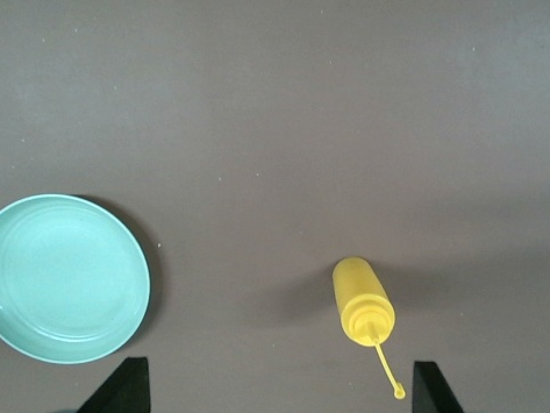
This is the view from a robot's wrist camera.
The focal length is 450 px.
How far do the fingertips need to slide left or right to match up with the yellow squeeze bottle at (364, 306), in inches? A rough figure will do.
2 inches right
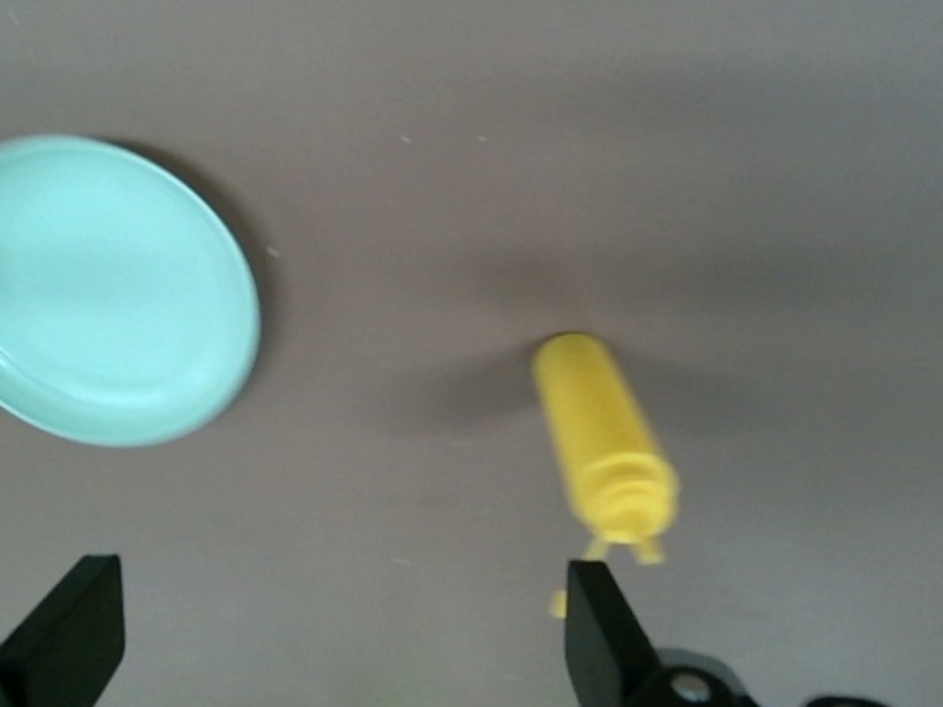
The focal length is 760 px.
How far do the fingertips need to slide left or right to match up with the yellow squeeze bottle at (621, 483), in inches? A rough figure will do.
5 inches right
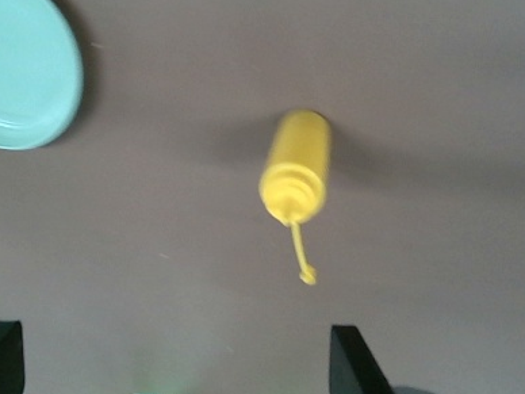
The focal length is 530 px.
How far do the fingertips need to slide left or right to match up with the yellow squeeze bottle at (298, 163), in inches? A rough figure will do.
3 inches right
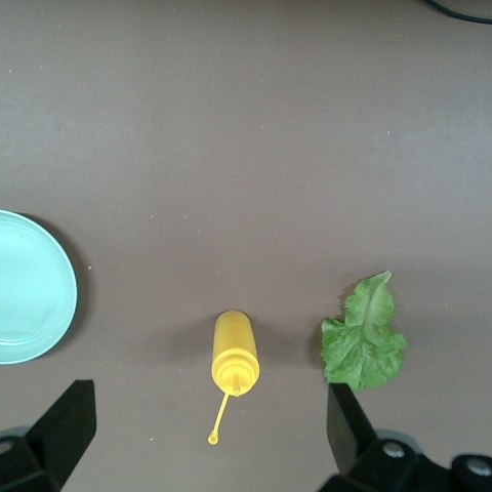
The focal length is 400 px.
How far do the fingertips need to slide left or right to match up with the leaf at (363, 349), in inches? A rough figure will do.
7 inches right
